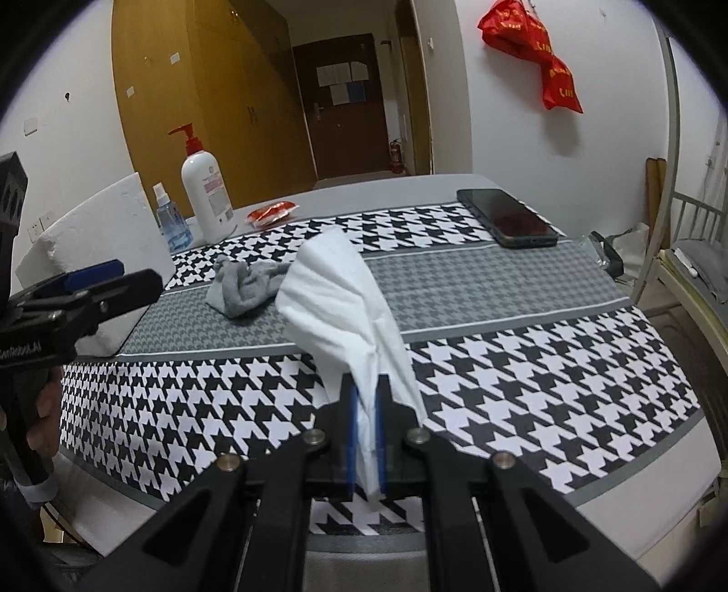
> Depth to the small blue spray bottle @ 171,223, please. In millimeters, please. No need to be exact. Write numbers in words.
three hundred eighty-four millimetres
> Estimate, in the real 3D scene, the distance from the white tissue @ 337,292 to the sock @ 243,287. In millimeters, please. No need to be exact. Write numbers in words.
one hundred twenty millimetres
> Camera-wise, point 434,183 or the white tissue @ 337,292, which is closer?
the white tissue @ 337,292
